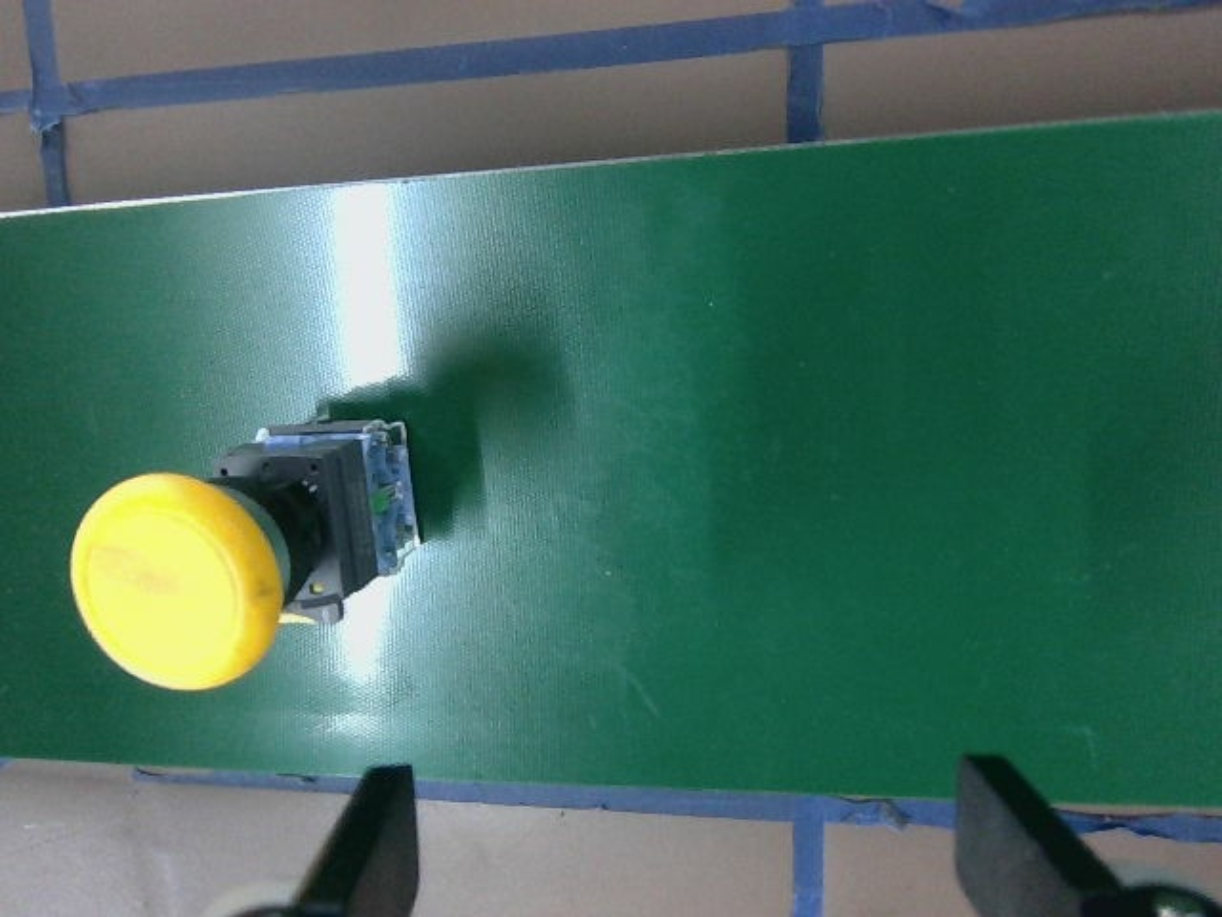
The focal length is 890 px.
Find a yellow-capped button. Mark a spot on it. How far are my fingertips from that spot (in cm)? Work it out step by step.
Where the fingertips would meet: pixel (680, 778), depth ≈ 16.0 cm
Yellow-capped button: pixel (176, 574), depth ≈ 16.0 cm
Forward = object depth − fingertip depth = 16.0 − 16.0 = 0.0 cm
Right of the fingertips ≈ -9.1 cm
Down from the fingertips ≈ -3.7 cm
Total distance = √(forward² + right² + down²) = √(0.0² + (-9.1)² + (-3.7)²) = 9.8 cm
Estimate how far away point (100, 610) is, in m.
0.16
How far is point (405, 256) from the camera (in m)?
0.21
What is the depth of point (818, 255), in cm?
19.2
